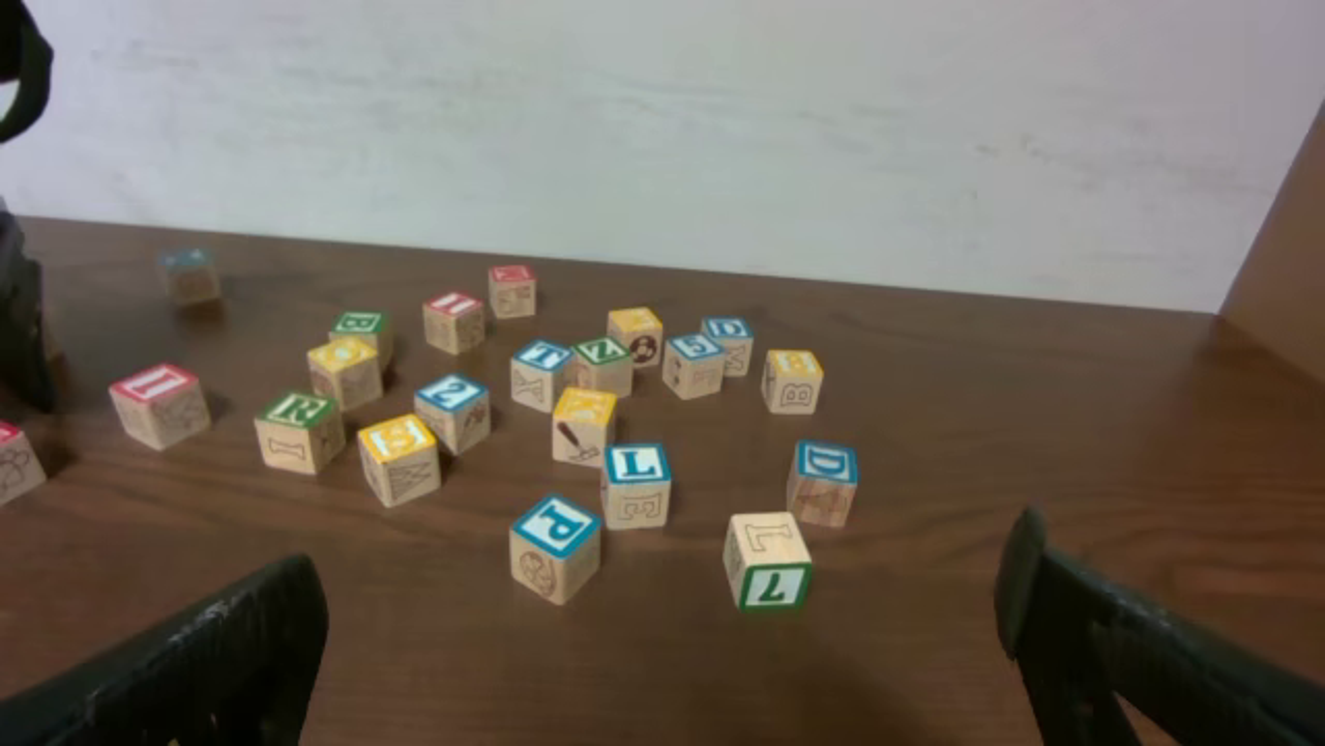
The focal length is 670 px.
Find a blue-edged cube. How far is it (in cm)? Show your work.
Pixel: (632, 488)
Endpoints: (635, 444), (635, 527)
Size in the image = 527 - 444 = 83 px
Actual size ≈ 4.1 cm
Depth = focal length * actual size / size in the image = 670 * 4.1 / 83 = 33.1 cm
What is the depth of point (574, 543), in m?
0.280
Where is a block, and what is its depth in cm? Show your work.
Pixel: (560, 529)
Endpoints: (530, 587), (580, 508)
Size in the image = sqrt((580 - 530)^2 + (587 - 508)^2) = 93 px
Actual size ≈ 4.0 cm
Depth = focal length * actual size / size in the image = 670 * 4.0 / 93 = 28.8 cm
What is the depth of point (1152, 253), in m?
0.609
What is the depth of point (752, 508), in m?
0.357
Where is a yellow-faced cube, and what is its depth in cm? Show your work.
Pixel: (398, 444)
Endpoints: (390, 422), (411, 497)
Size in the image = sqrt((411 - 390)^2 + (497 - 422)^2) = 78 px
Actual size ≈ 4.0 cm
Depth = focal length * actual size / size in the image = 670 * 4.0 / 78 = 34.4 cm
